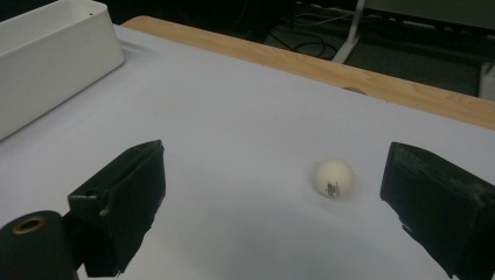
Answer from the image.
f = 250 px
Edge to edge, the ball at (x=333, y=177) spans 39 mm.
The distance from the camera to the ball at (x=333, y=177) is 247 mm.
